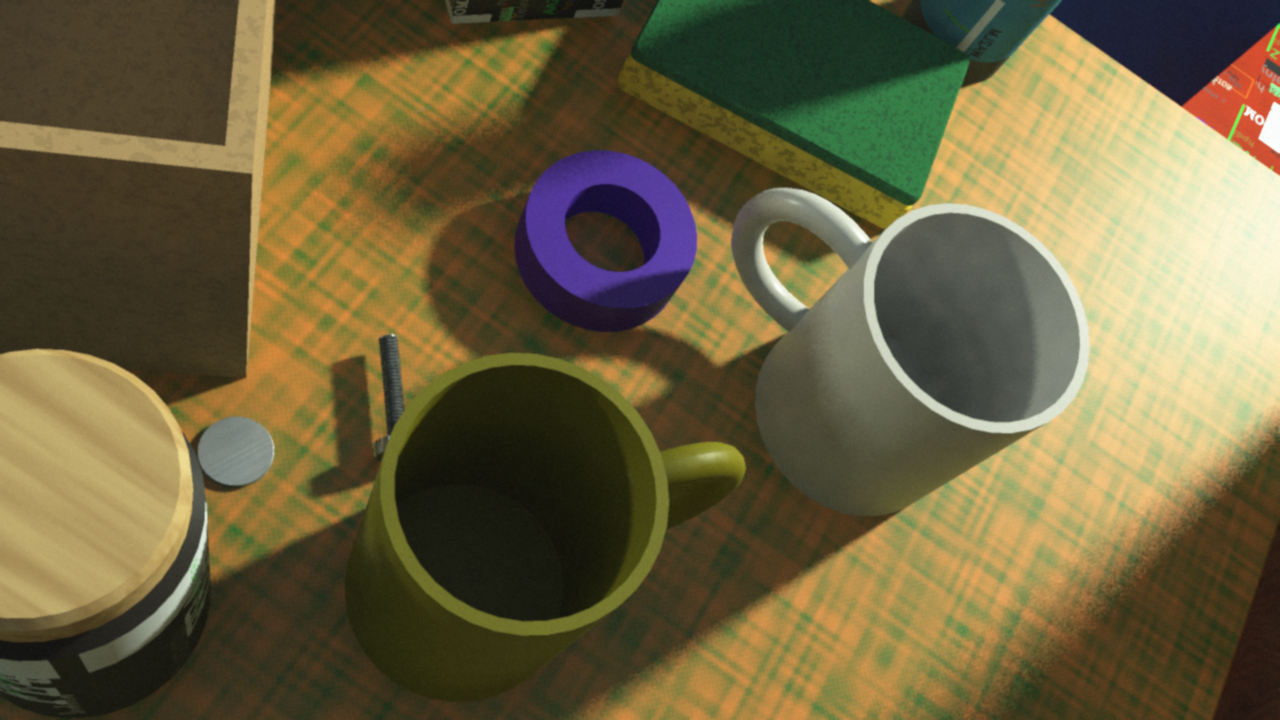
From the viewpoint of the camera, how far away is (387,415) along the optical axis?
1.258 feet

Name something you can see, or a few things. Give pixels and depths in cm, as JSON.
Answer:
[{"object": "mug", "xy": [940, 326], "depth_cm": 43.0}]

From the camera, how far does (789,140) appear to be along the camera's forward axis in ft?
1.470

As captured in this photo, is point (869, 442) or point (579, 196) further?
point (579, 196)

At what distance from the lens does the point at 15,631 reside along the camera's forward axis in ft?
0.794

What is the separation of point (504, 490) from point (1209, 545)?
25.4cm

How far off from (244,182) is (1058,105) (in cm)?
35.4

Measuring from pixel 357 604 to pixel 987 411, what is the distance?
0.205 metres

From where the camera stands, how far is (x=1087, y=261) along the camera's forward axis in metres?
0.493

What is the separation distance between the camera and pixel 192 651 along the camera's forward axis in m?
0.344

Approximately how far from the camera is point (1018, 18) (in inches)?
18.58

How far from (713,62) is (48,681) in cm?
28.5

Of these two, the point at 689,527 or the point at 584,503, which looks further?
the point at 689,527

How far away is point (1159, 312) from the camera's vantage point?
493mm

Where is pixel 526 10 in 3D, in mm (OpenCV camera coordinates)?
(-40, -123, 456)

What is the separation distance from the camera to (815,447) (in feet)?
1.306

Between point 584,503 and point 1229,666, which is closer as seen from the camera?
point 584,503

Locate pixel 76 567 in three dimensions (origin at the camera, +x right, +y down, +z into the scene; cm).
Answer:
(-10.7, 4.0, 24.7)
